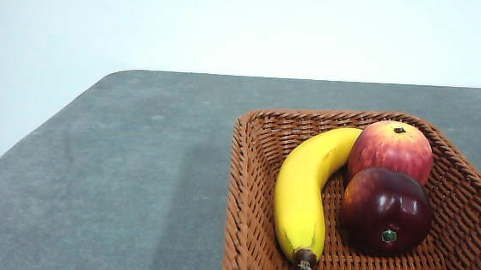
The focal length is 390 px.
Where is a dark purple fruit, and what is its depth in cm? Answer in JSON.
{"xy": [386, 210], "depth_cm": 27.2}
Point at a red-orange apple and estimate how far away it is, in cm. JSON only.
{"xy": [392, 145], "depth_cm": 32.0}
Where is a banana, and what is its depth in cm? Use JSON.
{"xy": [306, 168], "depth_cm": 32.8}
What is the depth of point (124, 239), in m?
0.32
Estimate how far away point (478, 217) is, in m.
0.28
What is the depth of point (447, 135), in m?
0.53
